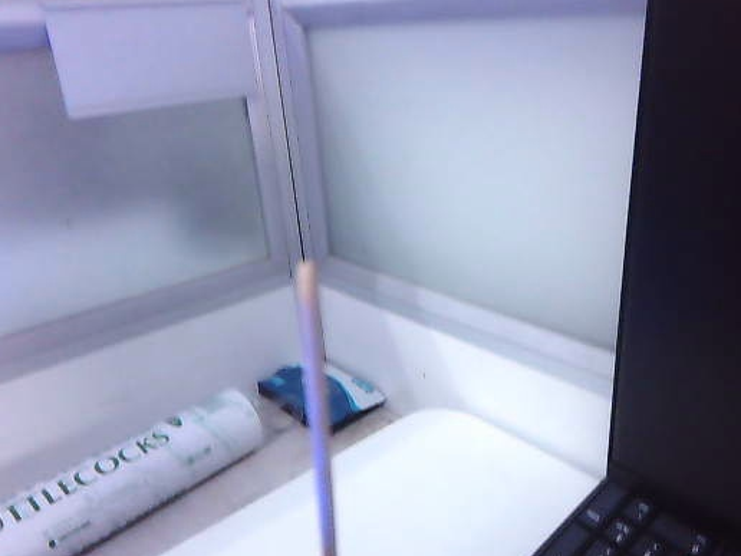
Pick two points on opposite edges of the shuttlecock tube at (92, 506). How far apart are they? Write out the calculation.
Actual size ≈ 6.3 cm
Edge pixels: (71, 470), (110, 535)
Size in pixels = √((110 − 71)² + (535 − 470)²) = 76 px
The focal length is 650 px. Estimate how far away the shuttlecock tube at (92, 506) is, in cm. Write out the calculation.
Depth = focal length × actual size / size in pixels = 650 × 6.3 / 76 = 53.9 cm
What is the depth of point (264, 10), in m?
0.64
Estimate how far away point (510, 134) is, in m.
0.50
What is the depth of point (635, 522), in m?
0.40
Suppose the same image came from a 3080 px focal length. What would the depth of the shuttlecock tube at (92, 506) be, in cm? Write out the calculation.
Depth = focal length × actual size / size in pixels = 3080 × 6.3 / 76 = 255.3 cm
